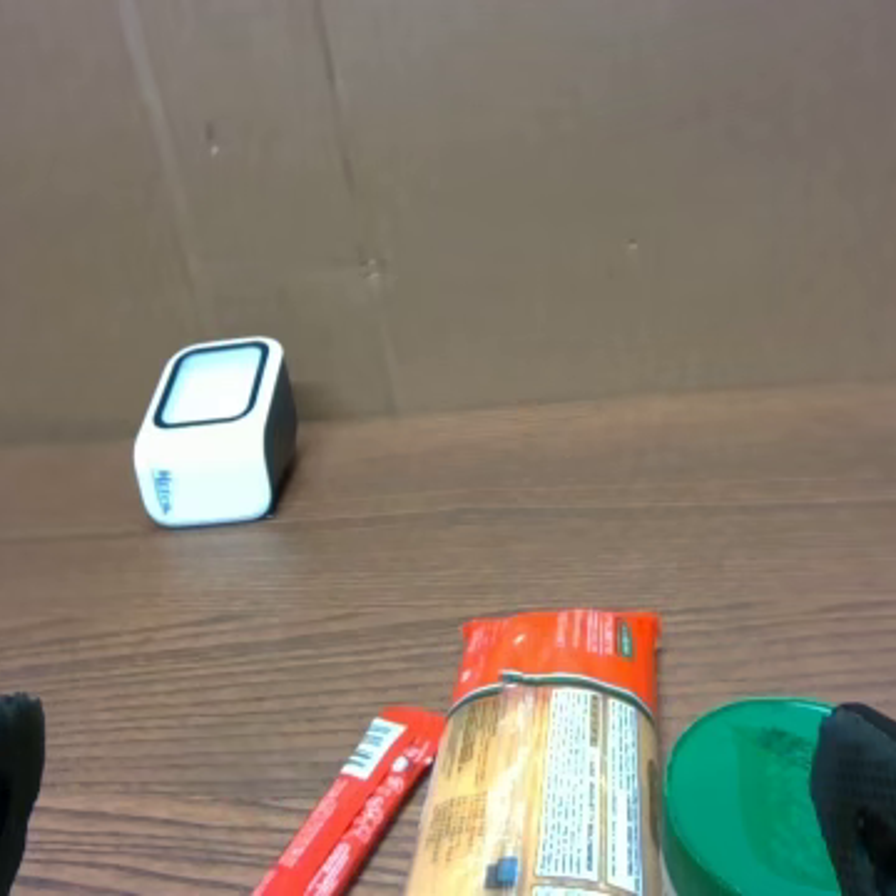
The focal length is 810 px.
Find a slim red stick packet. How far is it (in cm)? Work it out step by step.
Location: (324, 857)
Endpoints: (329, 792), (384, 831)
Size in the image = √((384 - 329)² + (831 - 792)²) = 67 px
Real size ≈ 2.5 cm
Distance from the camera = focal length × real size / size in the image = 810 × 2.5 / 67 = 30.2 cm
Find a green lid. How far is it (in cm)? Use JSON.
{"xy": [745, 844], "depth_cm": 18.1}
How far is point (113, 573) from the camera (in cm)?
49.9
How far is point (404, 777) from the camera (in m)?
0.309
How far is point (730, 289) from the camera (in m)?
0.564
